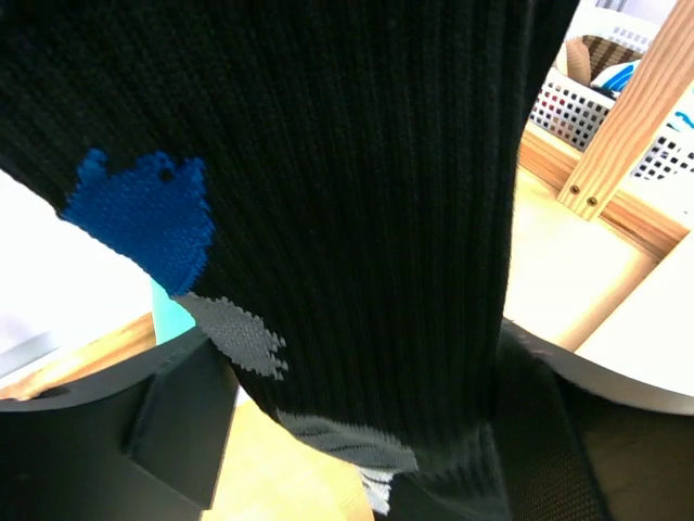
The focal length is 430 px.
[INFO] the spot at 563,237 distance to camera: 0.458 m
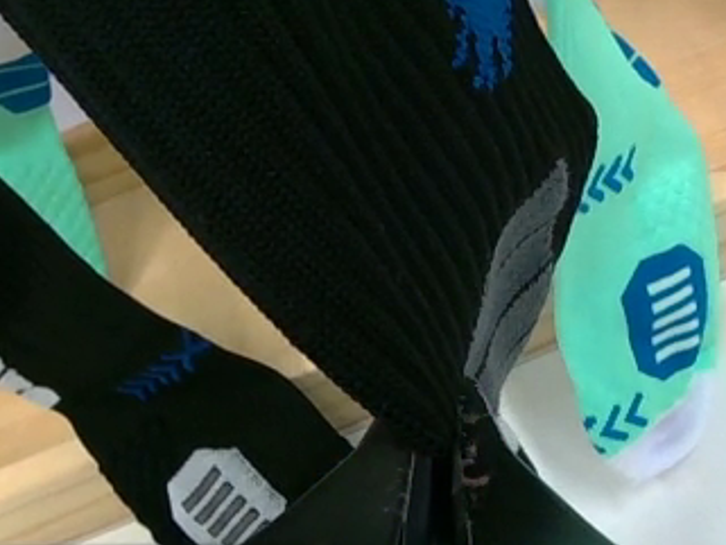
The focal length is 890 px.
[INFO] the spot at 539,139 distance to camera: 0.126 m
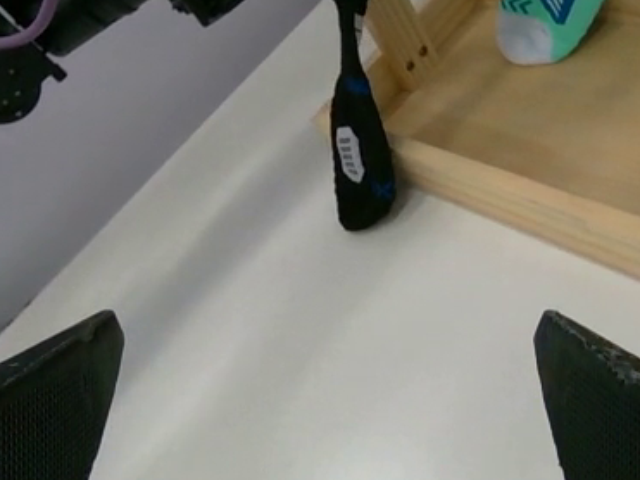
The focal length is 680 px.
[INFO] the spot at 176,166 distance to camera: 0.842 m
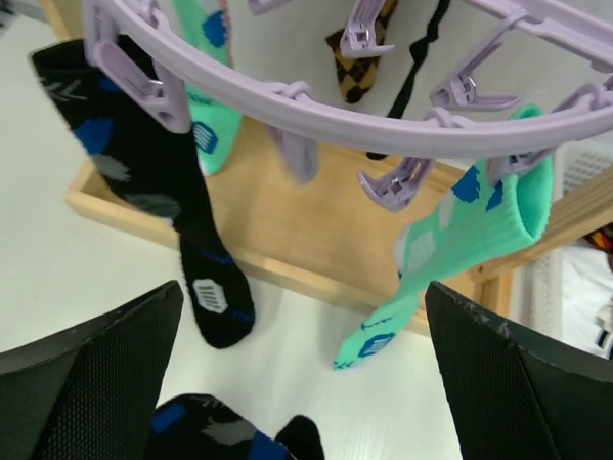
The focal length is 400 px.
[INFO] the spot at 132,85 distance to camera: 0.189 m
